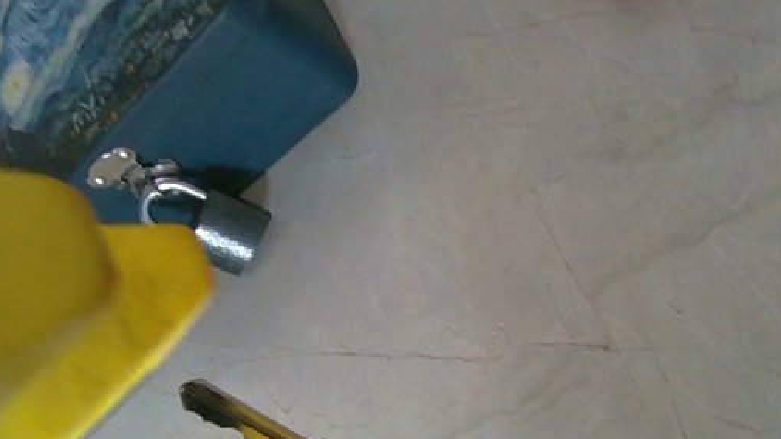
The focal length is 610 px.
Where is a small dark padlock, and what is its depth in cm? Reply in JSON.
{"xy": [229, 224], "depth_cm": 25.2}
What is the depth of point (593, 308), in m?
0.193
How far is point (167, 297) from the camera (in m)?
0.115
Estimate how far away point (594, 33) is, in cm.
20.2
